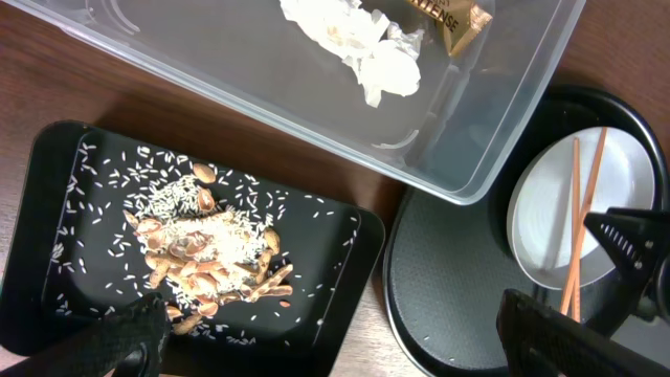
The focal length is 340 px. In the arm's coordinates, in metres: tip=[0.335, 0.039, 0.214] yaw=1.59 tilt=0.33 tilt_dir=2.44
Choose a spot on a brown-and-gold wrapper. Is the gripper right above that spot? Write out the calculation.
Brown-and-gold wrapper: at (462, 17)
Where the gripper would land: (281, 175)
Offset right in the picture ≈ 0.150 m
Offset up in the picture ≈ 0.134 m
Picture right, in the arm's axes = (cos(yaw), sin(yaw)) = (cos(1.59), sin(1.59)) = (-0.019, 1.000)
Picture up, in the arm's axes = (-sin(yaw), cos(yaw)) = (-1.000, -0.019)
Move = offset right × picture right + offset up × picture up = 0.150 × (-0.019, 1.000) + 0.134 × (-1.000, -0.019) = (-0.137, 0.147) m
New position = tip + move = (0.335, 0.039) + (-0.137, 0.147) = (0.198, 0.186) m
Distance to move = √((-0.137)² + 0.147²) = 0.201 m
Lined up (within 0.02 m)? 0.201 ≥ 0.02, so no
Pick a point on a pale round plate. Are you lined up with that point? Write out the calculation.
Pale round plate: at (538, 211)
Where the gripper would land: (281, 175)
Offset right in the picture ≈ 0.282 m
Offset up in the picture ≈ -0.048 m
Picture right, in the arm's axes = (cos(yaw), sin(yaw)) = (cos(1.59), sin(1.59)) = (-0.019, 1.000)
Picture up, in the arm's axes = (-sin(yaw), cos(yaw)) = (-1.000, -0.019)
Move = offset right × picture right + offset up × picture up = 0.282 × (-0.019, 1.000) + (-0.048) × (-1.000, -0.019) = (0.043, 0.283) m
New position = tip + move = (0.335, 0.039) + (0.043, 0.283) = (0.378, 0.322) m
Distance to move = √(0.043² + 0.283²) = 0.286 m
Lined up (within 0.02 m)? 0.286 ≥ 0.02, so no
